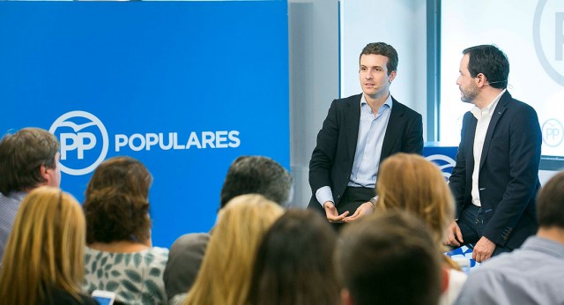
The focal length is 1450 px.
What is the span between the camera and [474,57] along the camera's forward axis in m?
8.43

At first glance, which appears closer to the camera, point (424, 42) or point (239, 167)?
point (239, 167)

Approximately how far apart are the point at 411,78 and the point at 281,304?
1096cm

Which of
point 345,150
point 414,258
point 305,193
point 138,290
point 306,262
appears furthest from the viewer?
point 305,193

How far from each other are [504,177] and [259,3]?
2941mm

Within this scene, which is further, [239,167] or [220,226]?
[239,167]

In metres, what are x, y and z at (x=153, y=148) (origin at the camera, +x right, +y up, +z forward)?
(-0.88, 0.03, 9.91)

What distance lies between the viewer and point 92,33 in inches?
378

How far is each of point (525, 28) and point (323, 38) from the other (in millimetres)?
1700

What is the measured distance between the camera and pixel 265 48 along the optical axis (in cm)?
1044

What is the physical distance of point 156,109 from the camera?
32.6 feet

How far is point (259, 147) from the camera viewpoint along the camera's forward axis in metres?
10.5

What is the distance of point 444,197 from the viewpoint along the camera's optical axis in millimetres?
4982

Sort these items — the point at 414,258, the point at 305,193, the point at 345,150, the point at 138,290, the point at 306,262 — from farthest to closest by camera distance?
1. the point at 305,193
2. the point at 345,150
3. the point at 138,290
4. the point at 306,262
5. the point at 414,258

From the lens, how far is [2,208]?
625 cm

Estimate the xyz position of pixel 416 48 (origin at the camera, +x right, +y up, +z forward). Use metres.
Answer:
(1.30, 1.00, 13.97)

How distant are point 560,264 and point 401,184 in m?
1.00

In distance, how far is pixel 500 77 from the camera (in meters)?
8.33

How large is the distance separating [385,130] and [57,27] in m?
2.31

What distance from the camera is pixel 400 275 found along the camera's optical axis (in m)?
2.64

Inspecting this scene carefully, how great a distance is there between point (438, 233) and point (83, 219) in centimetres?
140

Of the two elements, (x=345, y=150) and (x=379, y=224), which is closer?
(x=379, y=224)

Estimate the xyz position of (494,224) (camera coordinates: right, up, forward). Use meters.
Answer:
(1.16, -0.39, 7.90)
